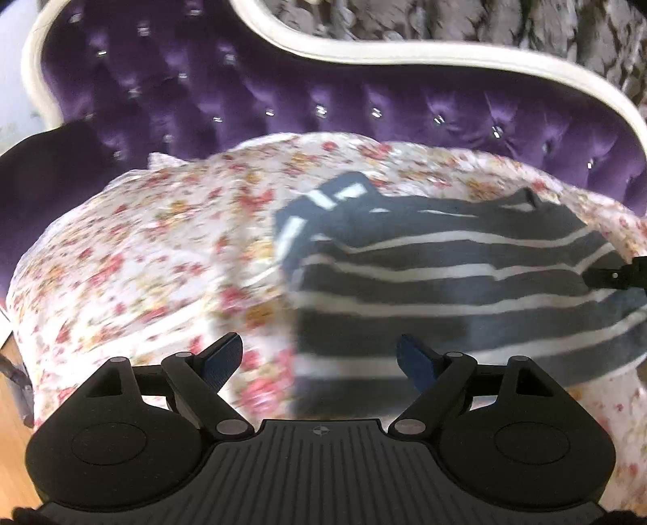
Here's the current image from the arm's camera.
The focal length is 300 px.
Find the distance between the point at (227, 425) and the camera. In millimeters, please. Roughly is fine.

61 millimeters

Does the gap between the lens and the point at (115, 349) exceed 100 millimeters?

yes

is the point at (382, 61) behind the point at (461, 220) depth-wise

yes

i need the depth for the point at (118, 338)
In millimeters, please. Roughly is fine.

218 millimeters

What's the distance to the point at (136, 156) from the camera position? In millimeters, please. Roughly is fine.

474 millimeters

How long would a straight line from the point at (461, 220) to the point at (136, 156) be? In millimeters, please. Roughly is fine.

560 millimeters

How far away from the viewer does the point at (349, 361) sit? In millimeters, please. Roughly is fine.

181 millimeters

